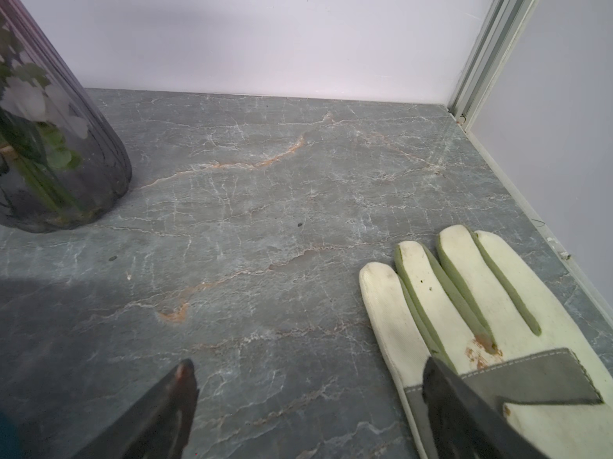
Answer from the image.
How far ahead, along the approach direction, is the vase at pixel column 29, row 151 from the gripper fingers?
approx. 107 millimetres

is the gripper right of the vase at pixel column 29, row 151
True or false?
true

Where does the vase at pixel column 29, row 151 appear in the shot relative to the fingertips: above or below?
above

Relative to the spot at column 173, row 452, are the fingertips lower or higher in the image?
higher

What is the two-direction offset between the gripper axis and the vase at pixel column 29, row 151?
181 millimetres left, 53 millimetres up

